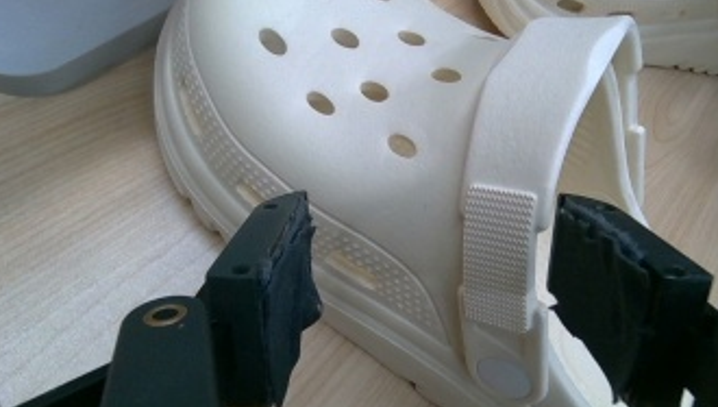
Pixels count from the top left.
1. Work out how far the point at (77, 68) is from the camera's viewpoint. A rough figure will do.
18 centimetres, roughly.
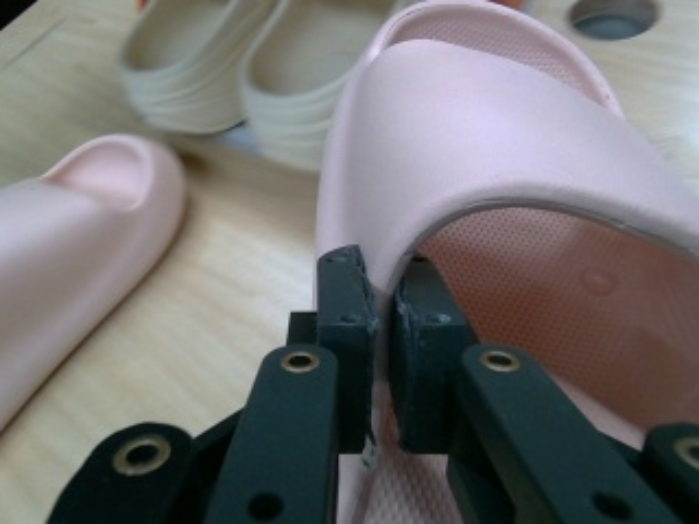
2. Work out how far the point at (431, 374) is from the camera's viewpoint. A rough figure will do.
7 centimetres, roughly.
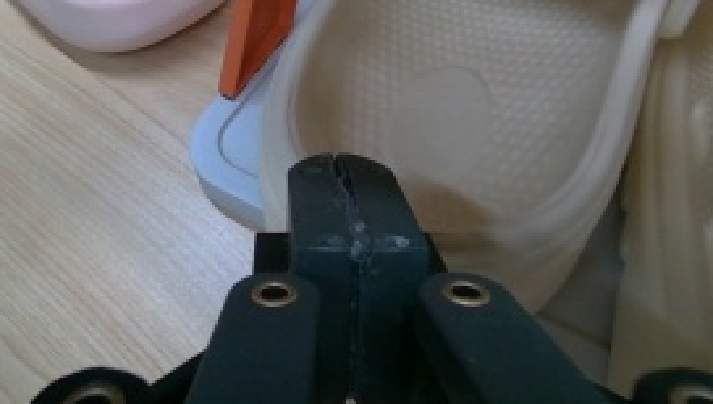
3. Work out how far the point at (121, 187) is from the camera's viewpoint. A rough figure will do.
19 centimetres, roughly.
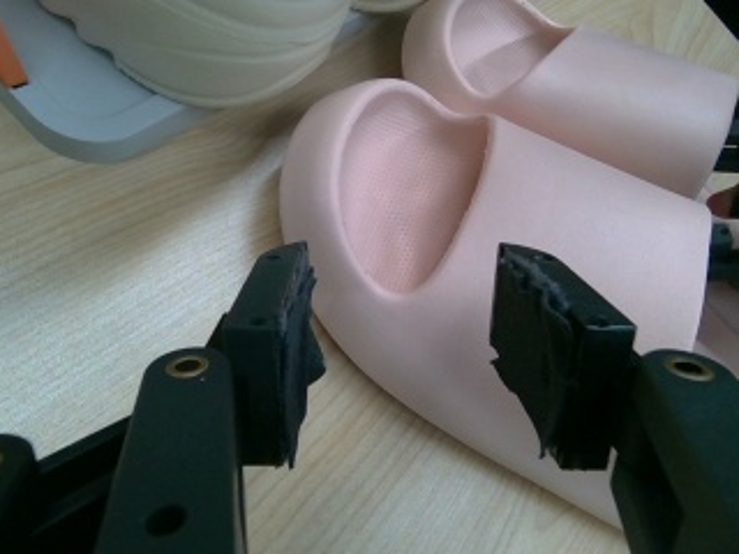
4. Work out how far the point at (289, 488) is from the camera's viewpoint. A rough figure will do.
16 centimetres, roughly.
